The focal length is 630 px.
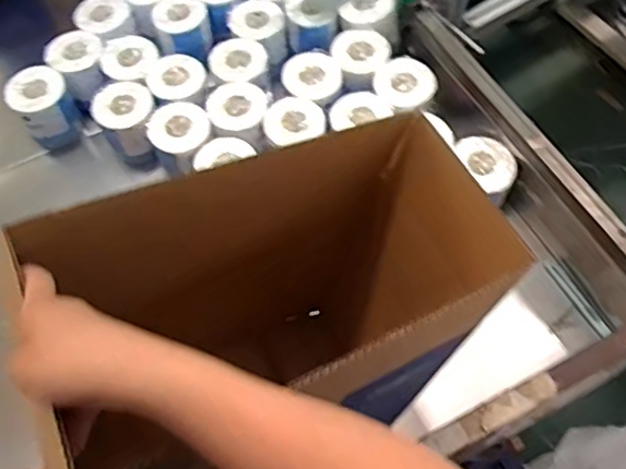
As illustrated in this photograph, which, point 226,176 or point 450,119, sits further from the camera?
point 450,119

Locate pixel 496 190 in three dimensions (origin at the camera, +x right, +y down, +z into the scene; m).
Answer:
(0.269, -0.066, 0.939)

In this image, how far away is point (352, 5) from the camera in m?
1.086

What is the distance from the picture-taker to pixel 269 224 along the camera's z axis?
65.5 centimetres

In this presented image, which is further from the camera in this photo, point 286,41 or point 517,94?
point 517,94

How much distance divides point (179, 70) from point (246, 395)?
2.699 ft

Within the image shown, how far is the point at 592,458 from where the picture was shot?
1.590 m

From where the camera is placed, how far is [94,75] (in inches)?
42.22

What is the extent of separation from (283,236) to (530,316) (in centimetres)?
45.2

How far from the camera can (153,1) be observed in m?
1.154

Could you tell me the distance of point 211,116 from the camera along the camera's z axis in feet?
3.347

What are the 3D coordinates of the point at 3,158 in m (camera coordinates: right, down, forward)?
(-0.566, -0.139, 1.129)

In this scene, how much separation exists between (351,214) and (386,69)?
16.48 inches

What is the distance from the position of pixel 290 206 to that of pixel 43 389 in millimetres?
333

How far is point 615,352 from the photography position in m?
0.787

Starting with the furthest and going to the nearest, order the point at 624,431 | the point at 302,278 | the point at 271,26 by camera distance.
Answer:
the point at 624,431 > the point at 271,26 > the point at 302,278

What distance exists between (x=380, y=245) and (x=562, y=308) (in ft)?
1.236

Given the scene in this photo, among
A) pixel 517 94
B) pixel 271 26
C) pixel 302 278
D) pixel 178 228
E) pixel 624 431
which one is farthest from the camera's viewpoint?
pixel 517 94

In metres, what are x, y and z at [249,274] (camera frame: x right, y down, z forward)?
(-0.073, 0.045, 0.723)

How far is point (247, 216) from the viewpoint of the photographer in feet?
2.034

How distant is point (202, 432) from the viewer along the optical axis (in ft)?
1.120

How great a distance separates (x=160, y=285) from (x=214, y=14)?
66.4 cm

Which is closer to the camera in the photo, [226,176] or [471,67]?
[226,176]
